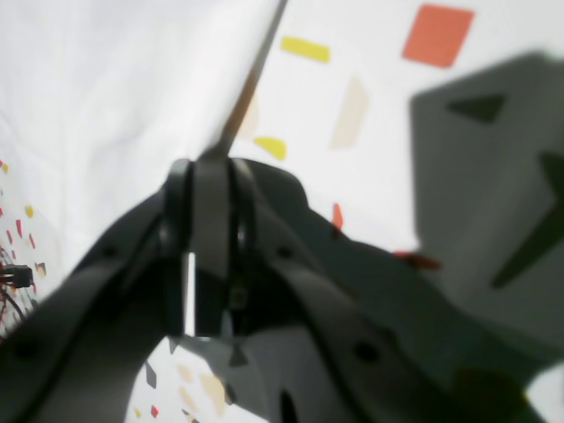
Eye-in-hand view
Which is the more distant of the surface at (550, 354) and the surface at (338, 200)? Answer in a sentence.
Of the surface at (550, 354) and the surface at (338, 200), the more remote from the camera is the surface at (338, 200).
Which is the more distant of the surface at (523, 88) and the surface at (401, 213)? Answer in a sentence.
Of the surface at (523, 88) and the surface at (401, 213), the more remote from the camera is the surface at (401, 213).
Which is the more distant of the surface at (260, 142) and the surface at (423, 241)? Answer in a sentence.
Of the surface at (260, 142) and the surface at (423, 241), the more remote from the camera is the surface at (260, 142).
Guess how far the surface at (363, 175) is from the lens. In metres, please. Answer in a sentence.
Looking through the camera, the surface at (363, 175) is about 0.115 metres away.
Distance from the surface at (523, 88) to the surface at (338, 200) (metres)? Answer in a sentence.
As the crow flies, the surface at (338, 200) to the surface at (523, 88) is 0.048 metres.
